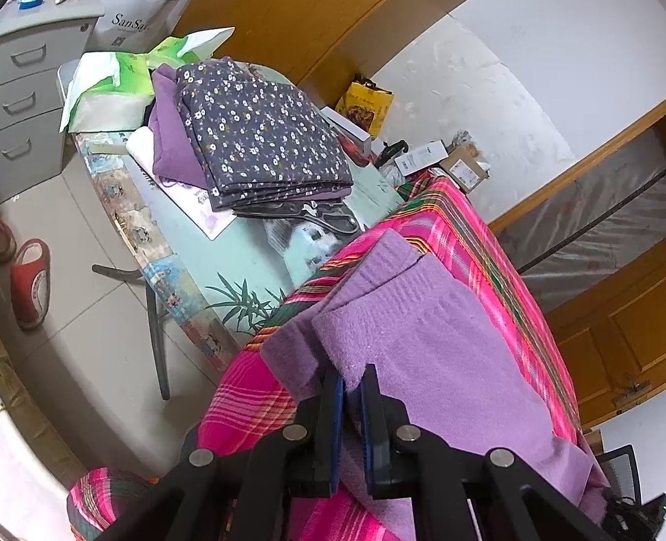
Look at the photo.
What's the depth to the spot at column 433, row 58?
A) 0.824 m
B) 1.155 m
B) 1.155 m
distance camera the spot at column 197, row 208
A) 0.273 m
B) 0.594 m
A) 0.273 m
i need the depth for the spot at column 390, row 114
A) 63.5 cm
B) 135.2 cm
B) 135.2 cm
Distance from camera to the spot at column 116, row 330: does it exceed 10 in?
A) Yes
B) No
A) Yes
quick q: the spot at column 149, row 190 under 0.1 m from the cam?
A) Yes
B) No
B) No
